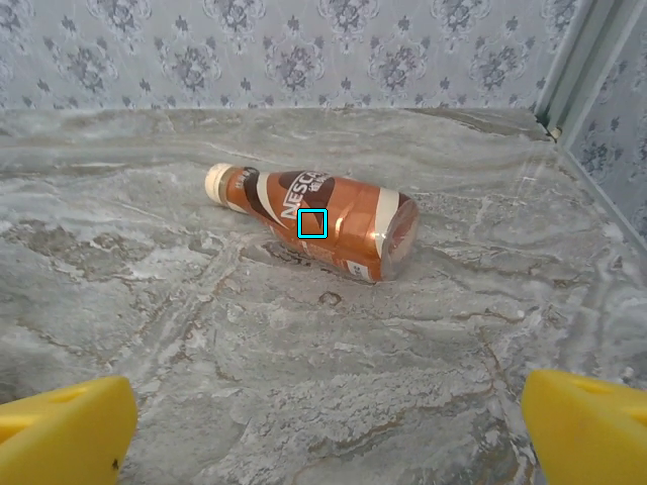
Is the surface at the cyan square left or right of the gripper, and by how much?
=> left by 0.8 centimetres
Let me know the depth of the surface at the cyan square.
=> 23.3 centimetres
